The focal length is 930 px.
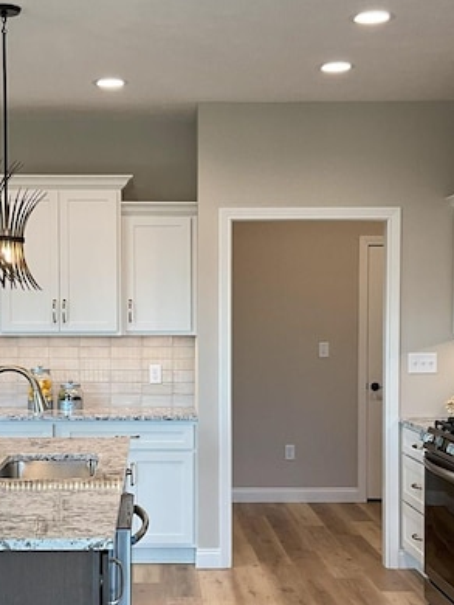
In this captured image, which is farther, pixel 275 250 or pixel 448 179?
pixel 275 250

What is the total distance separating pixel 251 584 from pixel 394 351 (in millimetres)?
1601

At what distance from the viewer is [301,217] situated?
18.2 feet

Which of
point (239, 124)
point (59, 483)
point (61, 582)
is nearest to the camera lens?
point (61, 582)

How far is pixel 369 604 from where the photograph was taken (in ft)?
15.9

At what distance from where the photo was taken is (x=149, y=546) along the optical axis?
216 inches

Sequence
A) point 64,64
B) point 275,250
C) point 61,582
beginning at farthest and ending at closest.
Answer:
point 275,250, point 64,64, point 61,582

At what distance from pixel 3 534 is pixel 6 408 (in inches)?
133

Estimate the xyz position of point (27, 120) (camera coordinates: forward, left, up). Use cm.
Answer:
(588, 127, 115)

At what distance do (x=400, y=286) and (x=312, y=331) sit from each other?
6.19 ft

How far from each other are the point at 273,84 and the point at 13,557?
3355 mm

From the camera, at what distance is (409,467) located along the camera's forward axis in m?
5.37

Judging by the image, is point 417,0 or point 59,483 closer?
point 59,483

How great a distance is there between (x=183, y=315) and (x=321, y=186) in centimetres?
114

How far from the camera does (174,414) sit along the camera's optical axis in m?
5.33

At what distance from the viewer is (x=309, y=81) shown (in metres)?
5.03

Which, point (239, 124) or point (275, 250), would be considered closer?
point (239, 124)

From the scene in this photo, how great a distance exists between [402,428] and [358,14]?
2.52 metres

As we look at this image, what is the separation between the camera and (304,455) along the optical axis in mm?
7418

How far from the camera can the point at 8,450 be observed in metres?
3.89

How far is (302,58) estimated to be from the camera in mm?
4595

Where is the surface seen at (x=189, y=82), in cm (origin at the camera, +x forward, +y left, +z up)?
(503, 20, 117)

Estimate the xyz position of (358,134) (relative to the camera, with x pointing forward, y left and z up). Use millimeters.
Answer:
(5578, -768, 985)
